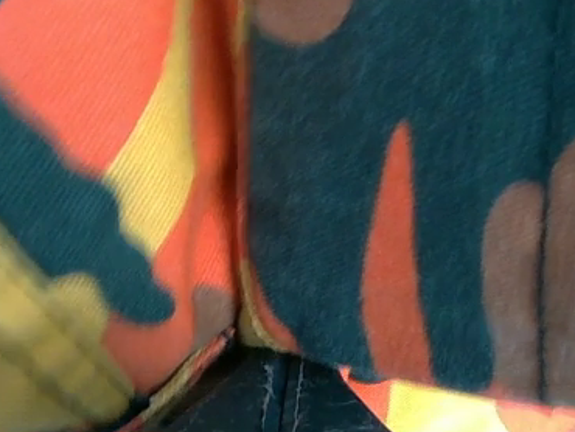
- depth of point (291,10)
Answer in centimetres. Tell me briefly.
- The camera sees point (291,10) at a depth of 9.4cm.
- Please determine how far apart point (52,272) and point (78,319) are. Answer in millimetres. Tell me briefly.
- Point (52,272) and point (78,319) sit about 9mm from each other.
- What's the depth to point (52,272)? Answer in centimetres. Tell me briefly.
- The range from the camera to point (52,272) is 9.1cm.
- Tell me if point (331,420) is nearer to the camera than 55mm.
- Nope
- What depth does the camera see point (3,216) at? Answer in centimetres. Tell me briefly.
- The range from the camera to point (3,216) is 8.7cm.
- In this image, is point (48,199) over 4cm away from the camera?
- Yep
